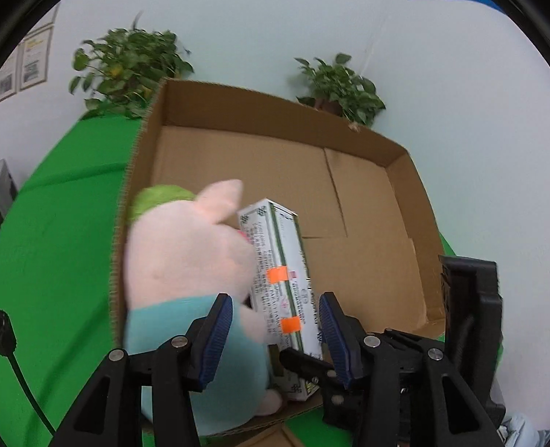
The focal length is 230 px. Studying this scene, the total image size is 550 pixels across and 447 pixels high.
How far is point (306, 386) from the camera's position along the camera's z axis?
0.14 m

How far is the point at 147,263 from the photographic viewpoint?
9.9 centimetres

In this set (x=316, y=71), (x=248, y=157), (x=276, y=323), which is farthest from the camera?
(x=316, y=71)

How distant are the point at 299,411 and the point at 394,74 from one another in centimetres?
115.2

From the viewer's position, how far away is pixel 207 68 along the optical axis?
0.78 m

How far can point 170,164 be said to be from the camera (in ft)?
0.73

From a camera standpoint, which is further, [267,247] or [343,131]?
[343,131]

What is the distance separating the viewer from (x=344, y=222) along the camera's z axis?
0.29 m

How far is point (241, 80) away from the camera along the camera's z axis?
87.3cm

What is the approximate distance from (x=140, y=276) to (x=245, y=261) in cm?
6.3

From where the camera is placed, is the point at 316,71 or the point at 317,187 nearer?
the point at 317,187

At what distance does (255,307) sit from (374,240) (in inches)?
8.52

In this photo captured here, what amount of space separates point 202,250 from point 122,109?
739mm

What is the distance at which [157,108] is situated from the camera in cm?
20.3

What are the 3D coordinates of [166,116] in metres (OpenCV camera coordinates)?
(-0.139, -0.140, 0.239)

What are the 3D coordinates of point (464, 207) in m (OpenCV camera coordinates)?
(0.640, -0.066, 0.552)

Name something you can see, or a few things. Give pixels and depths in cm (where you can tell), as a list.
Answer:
- cardboard box (275,176): 27.8 cm
- pig (188,271): 10.6 cm
- green cloth (57,242)

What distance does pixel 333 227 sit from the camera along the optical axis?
11.14 inches
